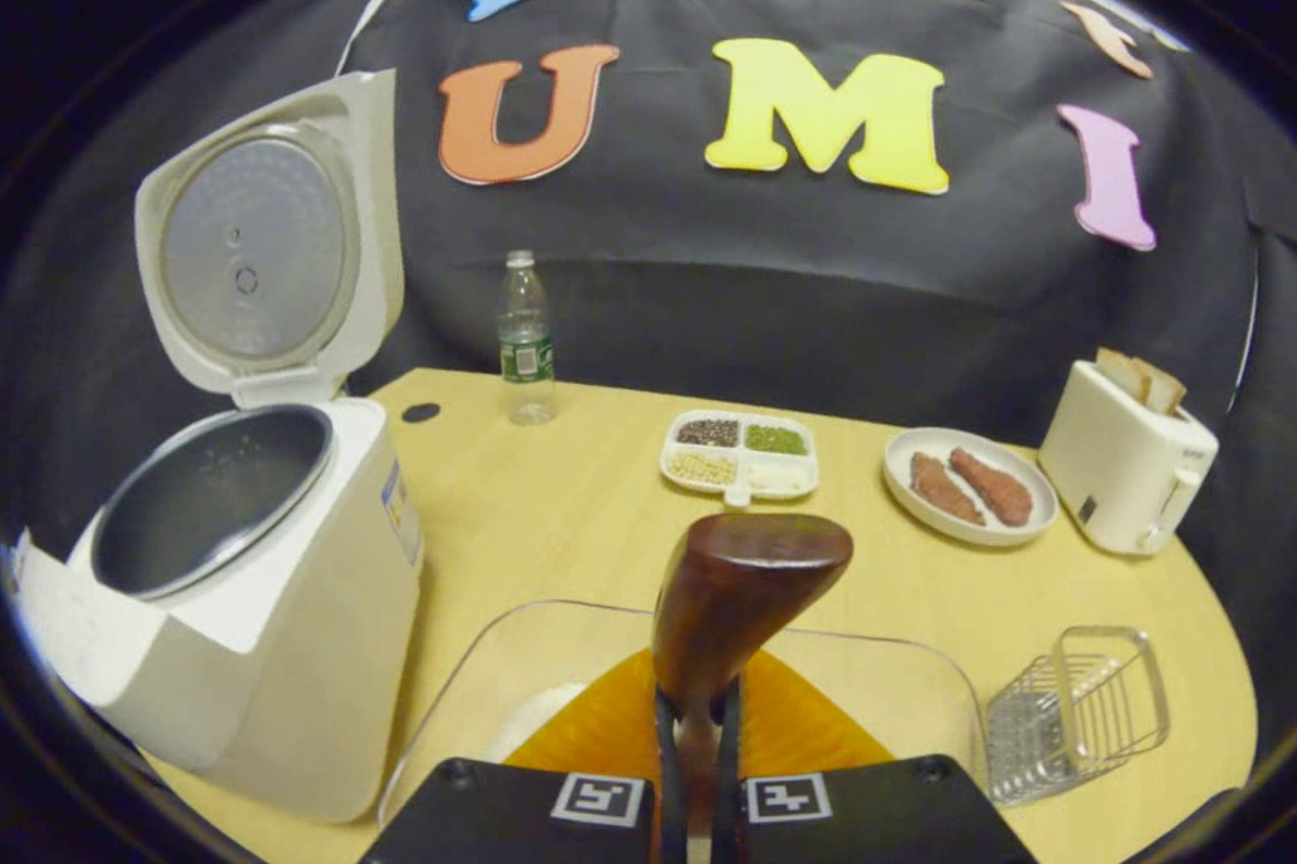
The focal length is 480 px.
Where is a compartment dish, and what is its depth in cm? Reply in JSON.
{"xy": [738, 454], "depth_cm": 47.5}
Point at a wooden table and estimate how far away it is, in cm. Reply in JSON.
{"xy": [570, 509], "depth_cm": 39.3}
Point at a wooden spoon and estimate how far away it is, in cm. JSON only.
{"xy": [747, 574], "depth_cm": 7.4}
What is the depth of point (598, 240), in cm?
60.7
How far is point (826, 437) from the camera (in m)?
0.53
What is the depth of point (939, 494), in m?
0.41
